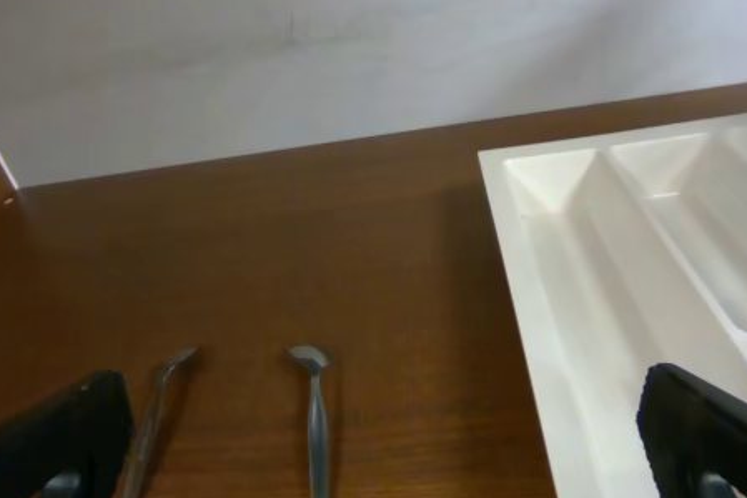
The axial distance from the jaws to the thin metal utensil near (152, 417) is 0.157 m.
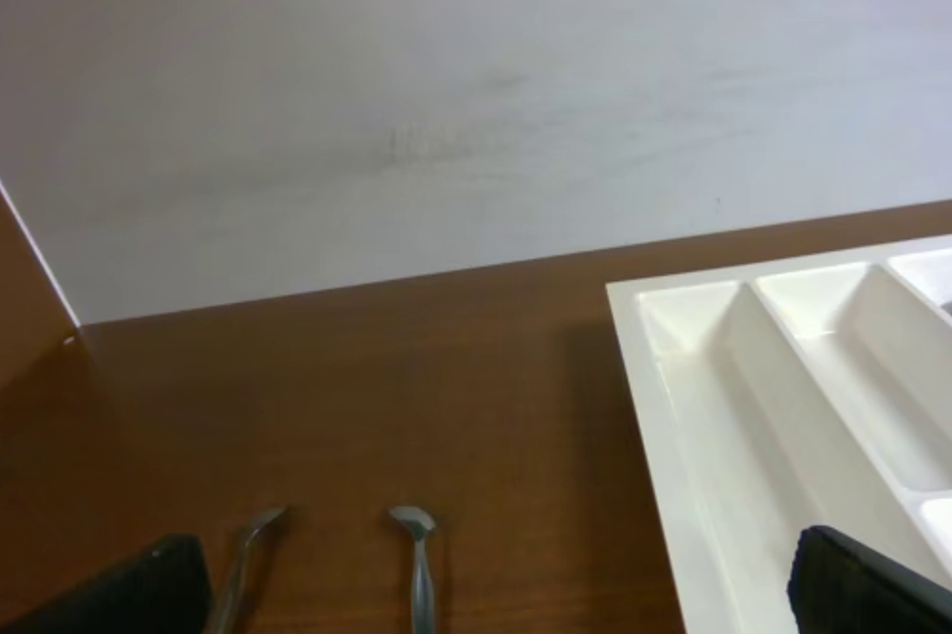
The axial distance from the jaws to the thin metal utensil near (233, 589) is 0.156 m.
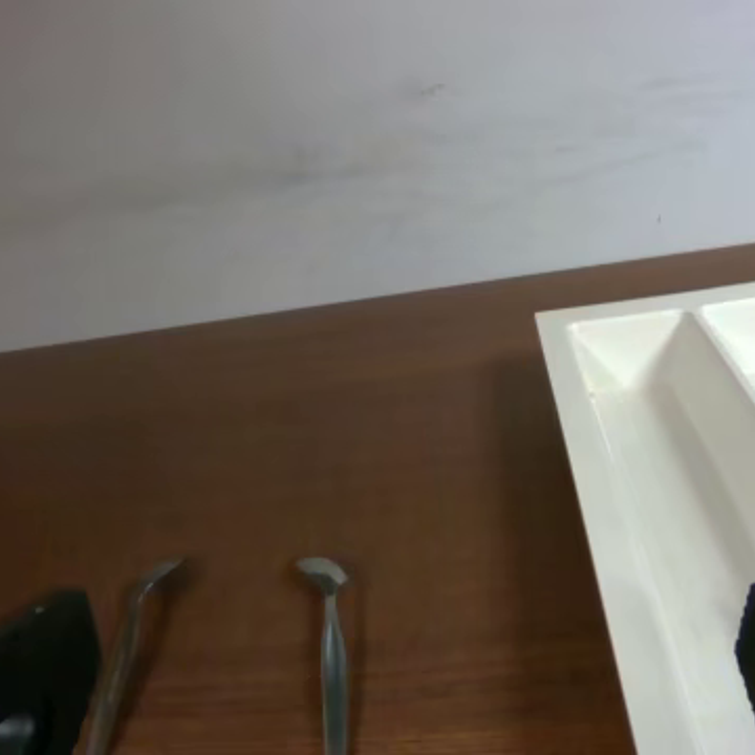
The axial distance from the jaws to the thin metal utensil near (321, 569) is 0.188 m.
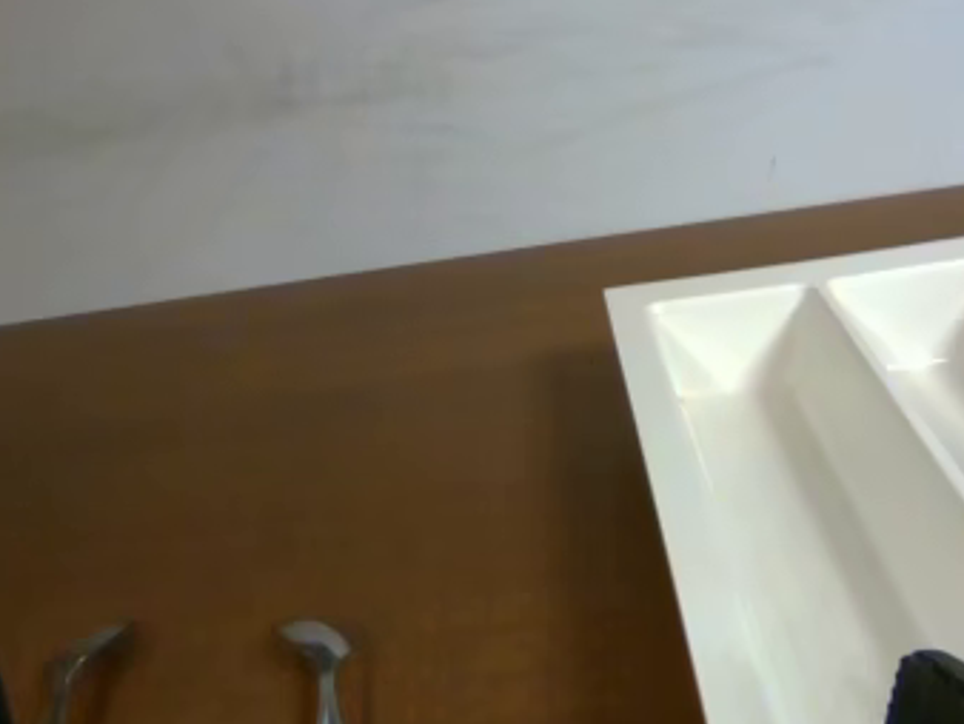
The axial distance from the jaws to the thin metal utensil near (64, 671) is 0.190 m.
